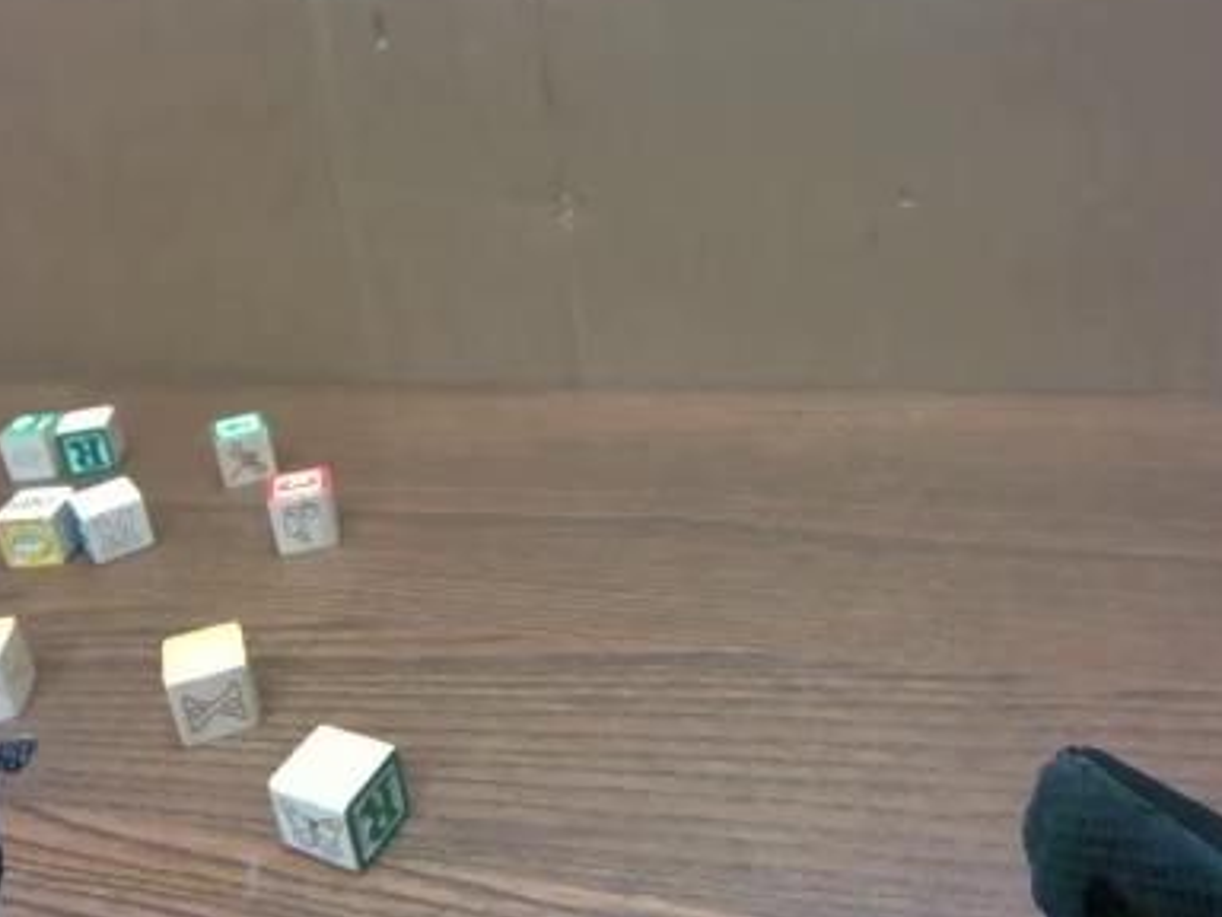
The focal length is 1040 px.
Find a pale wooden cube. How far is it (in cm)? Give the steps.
Pixel: (338, 784)
Opposite edges: (281, 765), (398, 824)
Apparent size = sqrt((398 - 281)^2 + (824 - 765)^2) = 131 px
Real size ≈ 4.2 cm
Depth = focal length * real size / apparent size = 1040 * 4.2 / 131 = 33.3 cm
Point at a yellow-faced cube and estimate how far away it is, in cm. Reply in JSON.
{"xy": [33, 520], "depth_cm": 51.1}
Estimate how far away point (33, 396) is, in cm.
76.1
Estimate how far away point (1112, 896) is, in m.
0.078
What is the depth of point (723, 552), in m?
0.467
